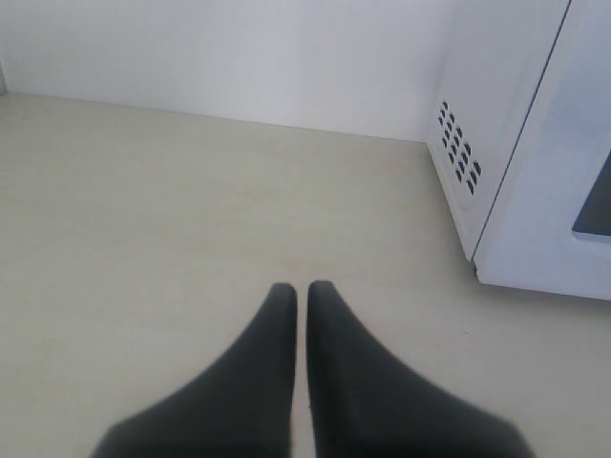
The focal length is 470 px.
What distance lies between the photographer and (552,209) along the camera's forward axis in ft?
1.100

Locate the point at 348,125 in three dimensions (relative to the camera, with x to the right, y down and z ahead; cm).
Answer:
(6.5, -11.8, 67.4)

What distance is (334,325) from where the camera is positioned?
0.300 feet

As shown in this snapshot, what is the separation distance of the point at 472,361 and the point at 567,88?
20.5 cm

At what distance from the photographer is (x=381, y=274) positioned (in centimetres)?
43.3

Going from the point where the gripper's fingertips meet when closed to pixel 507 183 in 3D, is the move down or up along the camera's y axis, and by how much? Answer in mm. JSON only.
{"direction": "up", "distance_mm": 51}

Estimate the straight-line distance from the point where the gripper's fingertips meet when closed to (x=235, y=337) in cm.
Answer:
24.6

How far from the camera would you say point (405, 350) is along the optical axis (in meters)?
0.360

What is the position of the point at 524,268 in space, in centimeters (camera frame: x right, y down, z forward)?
(17.2, 4.7, 36.8)

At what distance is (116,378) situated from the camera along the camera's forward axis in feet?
1.024

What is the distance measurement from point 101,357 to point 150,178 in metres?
0.243

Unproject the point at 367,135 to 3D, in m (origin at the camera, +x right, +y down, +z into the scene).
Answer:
(0.093, -0.105, 0.685)

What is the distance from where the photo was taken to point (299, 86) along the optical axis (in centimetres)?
64.6

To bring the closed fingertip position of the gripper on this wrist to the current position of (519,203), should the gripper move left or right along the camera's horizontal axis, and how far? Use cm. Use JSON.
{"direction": "right", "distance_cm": 16.0}

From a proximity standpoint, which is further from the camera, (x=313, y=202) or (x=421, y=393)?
(x=313, y=202)

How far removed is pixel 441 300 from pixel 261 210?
0.202 meters

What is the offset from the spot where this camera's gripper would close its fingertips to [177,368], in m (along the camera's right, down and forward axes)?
(-0.088, 0.078, 0.204)

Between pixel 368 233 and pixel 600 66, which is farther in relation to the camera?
pixel 368 233

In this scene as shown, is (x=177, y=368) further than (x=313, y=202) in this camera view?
No

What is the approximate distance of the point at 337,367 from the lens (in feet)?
0.247

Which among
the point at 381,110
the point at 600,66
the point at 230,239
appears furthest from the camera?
the point at 381,110

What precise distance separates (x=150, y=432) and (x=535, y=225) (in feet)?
1.130

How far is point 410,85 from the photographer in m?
0.636

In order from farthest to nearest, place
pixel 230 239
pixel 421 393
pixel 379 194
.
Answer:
1. pixel 379 194
2. pixel 230 239
3. pixel 421 393

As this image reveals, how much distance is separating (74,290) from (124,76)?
37.7cm

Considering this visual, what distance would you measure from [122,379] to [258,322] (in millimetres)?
264

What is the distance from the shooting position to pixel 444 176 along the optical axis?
0.553 metres
